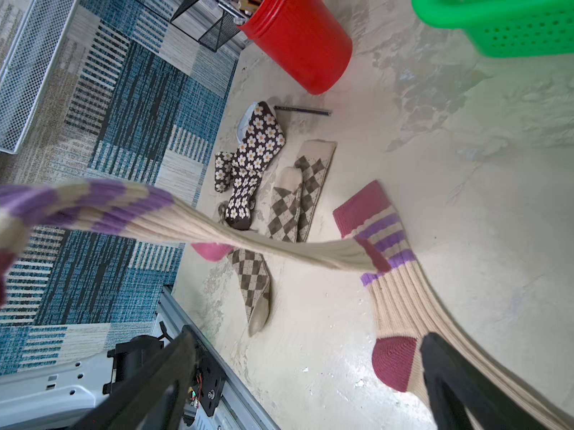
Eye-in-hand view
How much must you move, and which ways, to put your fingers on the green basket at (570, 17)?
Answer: Right 18.1 centimetres; up 12.7 centimetres; forward 14.5 centimetres
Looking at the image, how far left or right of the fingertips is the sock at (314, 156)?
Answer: Right 1.0 centimetres
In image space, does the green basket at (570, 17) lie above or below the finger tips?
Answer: Above
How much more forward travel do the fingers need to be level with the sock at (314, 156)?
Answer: Around 33.2 centimetres
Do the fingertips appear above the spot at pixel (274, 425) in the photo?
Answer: Yes
